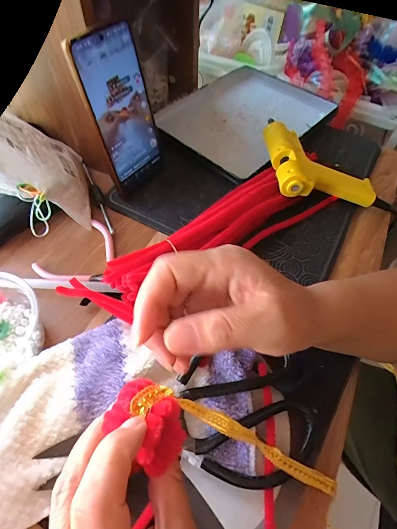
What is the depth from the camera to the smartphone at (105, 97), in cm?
33.6
